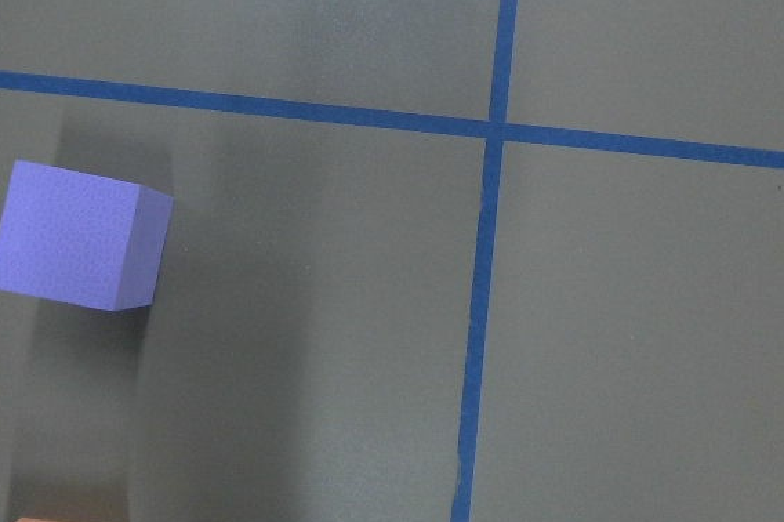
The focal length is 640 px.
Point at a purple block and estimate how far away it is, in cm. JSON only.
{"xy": [82, 236], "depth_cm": 29.4}
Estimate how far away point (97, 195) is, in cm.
29.5
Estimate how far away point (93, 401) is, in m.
0.348
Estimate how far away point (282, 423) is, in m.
0.348
